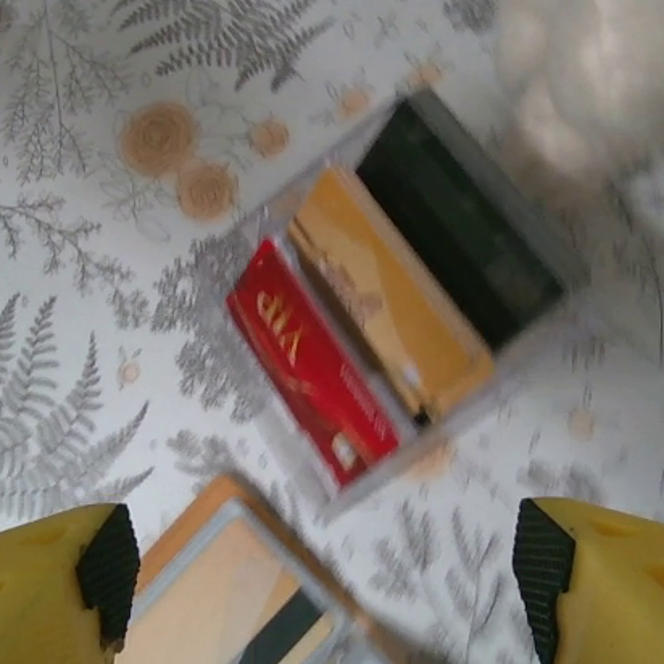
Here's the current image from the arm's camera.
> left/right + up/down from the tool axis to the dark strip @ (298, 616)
Left by 0.8 centimeters, down by 13.3 centimeters.
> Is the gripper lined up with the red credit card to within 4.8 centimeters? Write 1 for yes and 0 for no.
0
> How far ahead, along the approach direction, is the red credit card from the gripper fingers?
Approx. 11.7 centimeters.
